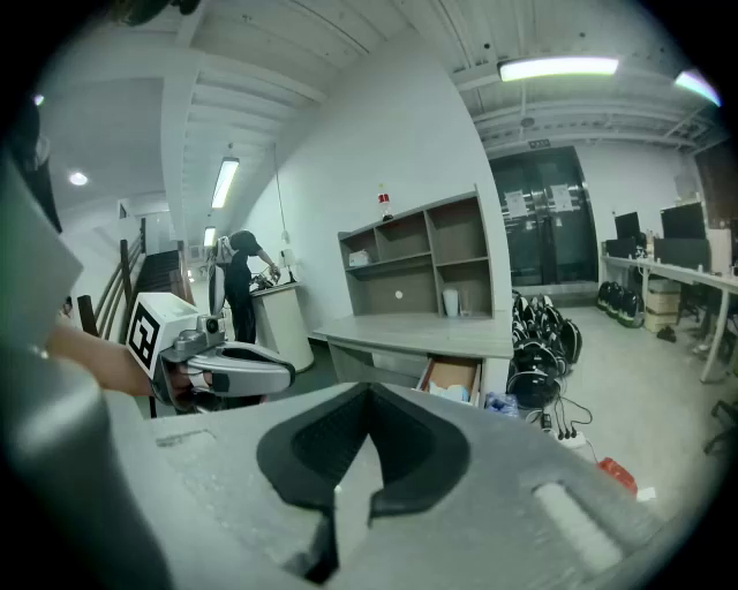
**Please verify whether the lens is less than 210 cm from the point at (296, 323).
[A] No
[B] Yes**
B

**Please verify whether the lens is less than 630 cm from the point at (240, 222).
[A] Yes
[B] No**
A

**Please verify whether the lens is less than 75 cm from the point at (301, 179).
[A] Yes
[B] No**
B

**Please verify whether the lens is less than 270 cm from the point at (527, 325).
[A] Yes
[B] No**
A

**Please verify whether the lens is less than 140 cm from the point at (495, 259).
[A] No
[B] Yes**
B

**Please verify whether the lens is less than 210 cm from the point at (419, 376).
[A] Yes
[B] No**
A

